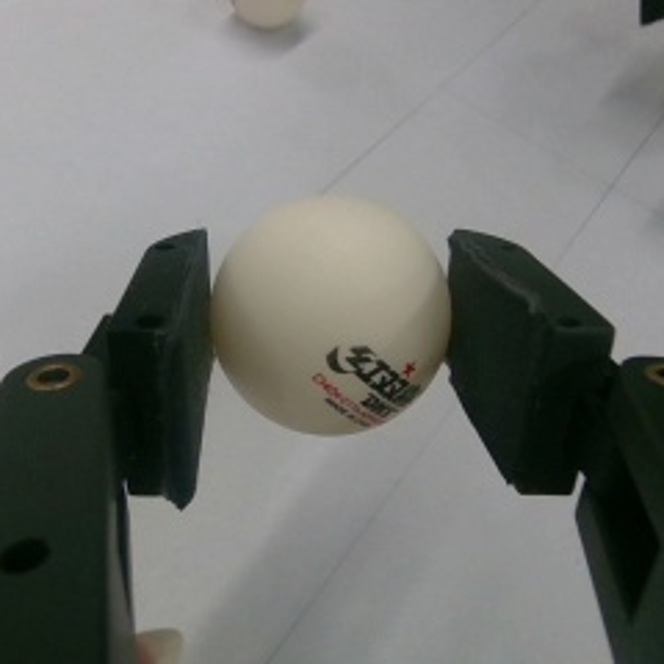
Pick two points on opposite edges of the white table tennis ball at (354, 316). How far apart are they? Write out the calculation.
Actual size ≈ 4.2 cm
Edges: (214, 316), (449, 316)
Size in pixels = 449 − 214 = 235 px
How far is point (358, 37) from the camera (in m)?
0.307
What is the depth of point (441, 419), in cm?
20.0
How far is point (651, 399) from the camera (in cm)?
7.3
